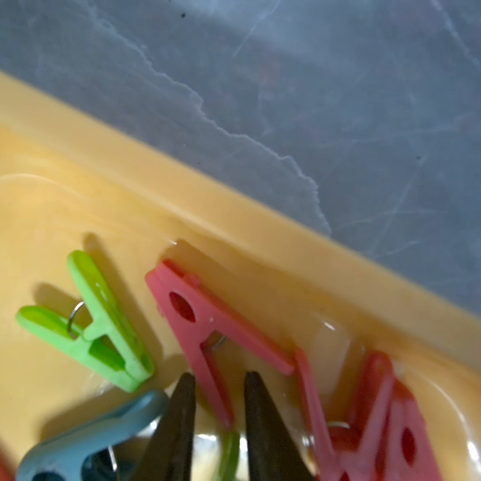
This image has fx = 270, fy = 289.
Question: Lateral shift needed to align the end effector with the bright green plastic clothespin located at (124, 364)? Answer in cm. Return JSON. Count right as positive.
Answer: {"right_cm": -3.1}

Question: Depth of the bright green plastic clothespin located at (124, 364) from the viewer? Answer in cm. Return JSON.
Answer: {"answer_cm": 9.5}

